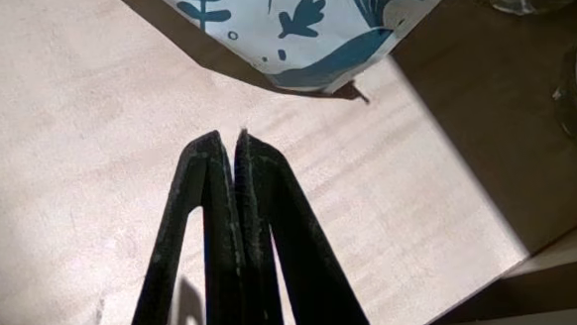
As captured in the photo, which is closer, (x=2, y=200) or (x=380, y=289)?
(x=2, y=200)

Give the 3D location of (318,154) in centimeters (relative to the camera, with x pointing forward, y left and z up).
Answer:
(28.2, -1.2, 0.4)

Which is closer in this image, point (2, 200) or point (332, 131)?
point (2, 200)

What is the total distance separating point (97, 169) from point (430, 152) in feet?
0.478

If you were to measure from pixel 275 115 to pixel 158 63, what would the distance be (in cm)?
5.6

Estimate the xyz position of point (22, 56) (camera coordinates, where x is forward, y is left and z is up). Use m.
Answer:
(0.262, 0.115, 0.046)

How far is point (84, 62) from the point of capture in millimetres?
268

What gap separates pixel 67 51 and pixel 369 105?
0.136 meters

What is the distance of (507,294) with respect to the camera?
0.286 m

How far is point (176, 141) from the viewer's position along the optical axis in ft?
0.878

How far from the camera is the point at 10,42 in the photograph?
0.860 ft

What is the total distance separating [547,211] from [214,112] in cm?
15.2

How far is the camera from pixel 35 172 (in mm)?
249

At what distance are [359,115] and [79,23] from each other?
13.1 cm

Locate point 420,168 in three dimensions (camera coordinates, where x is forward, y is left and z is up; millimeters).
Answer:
(291, -56, -3)

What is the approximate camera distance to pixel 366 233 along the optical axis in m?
0.276

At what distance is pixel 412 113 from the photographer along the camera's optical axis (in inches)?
11.77

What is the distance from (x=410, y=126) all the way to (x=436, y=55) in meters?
0.039

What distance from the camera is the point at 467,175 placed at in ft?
0.971

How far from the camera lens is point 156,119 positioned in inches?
10.56
